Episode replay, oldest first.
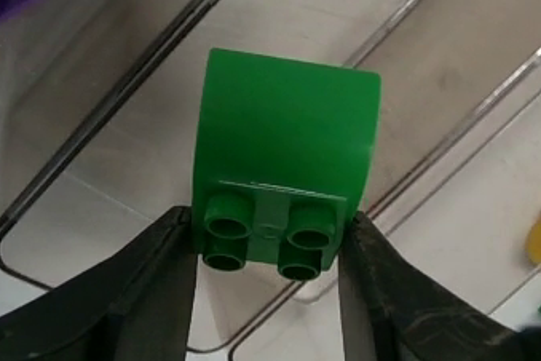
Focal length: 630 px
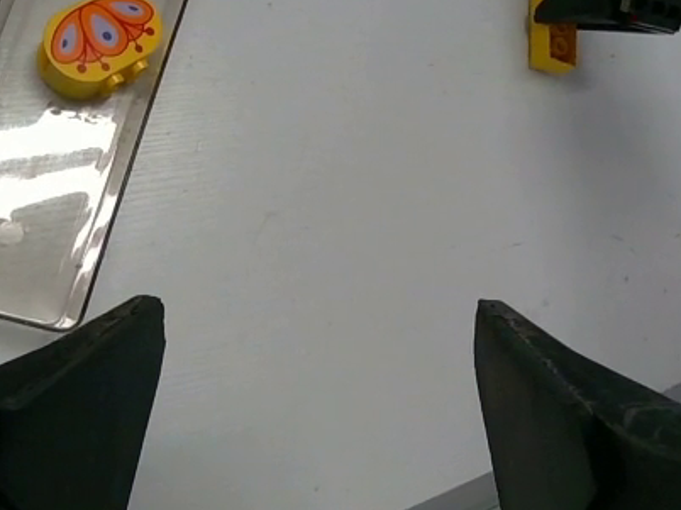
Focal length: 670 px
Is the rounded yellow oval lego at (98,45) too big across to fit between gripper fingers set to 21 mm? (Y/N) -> Y
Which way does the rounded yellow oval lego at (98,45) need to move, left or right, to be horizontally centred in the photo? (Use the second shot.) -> right
